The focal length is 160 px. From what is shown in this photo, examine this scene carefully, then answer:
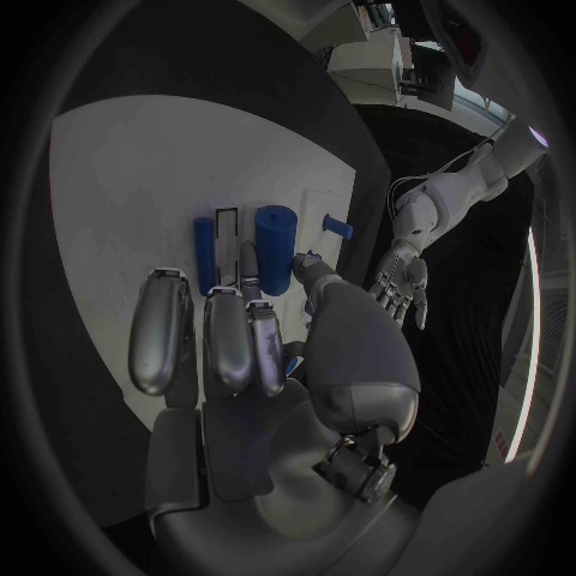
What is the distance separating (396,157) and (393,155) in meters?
0.03

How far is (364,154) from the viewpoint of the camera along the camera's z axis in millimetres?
279

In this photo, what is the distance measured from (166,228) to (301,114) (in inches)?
6.51

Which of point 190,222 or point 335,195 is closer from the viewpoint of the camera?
point 190,222

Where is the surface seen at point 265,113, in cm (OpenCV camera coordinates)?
(-1.7, -12.6, 11.3)

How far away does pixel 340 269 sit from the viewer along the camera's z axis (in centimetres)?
37.3

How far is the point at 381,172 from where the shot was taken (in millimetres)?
398

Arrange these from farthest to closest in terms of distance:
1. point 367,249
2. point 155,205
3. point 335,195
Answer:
point 367,249
point 335,195
point 155,205

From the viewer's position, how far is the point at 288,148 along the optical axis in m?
0.14

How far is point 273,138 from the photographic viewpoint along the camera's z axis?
0.420 ft

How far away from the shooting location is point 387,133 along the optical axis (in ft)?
2.93

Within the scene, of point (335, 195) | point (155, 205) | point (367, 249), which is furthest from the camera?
point (367, 249)

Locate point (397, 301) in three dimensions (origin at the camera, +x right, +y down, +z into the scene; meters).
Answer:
(0.227, 0.024, 0.278)

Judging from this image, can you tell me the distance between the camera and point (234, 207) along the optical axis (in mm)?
128

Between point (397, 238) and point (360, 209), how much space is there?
0.11 metres

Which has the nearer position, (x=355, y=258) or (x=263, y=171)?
(x=263, y=171)

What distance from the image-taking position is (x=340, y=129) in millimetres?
195

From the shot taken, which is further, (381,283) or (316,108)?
(381,283)

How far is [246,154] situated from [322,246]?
0.573 ft

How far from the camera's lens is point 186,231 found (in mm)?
105

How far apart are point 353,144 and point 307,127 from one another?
0.14 m

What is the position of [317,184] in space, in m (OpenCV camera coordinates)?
(0.044, -0.111, 0.199)

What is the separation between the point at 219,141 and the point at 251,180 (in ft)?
0.13
